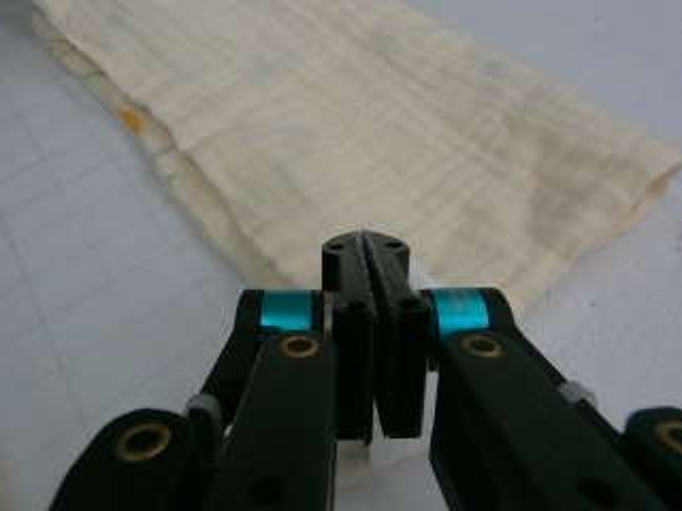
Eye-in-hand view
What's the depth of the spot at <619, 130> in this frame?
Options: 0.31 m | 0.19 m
0.19 m
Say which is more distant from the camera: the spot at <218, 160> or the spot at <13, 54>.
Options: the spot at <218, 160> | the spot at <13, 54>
the spot at <13, 54>
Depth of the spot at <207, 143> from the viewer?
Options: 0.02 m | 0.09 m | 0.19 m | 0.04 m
0.19 m
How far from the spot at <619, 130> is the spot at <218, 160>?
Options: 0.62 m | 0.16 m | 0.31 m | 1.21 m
0.16 m
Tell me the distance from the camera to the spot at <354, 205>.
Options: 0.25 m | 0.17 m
0.17 m
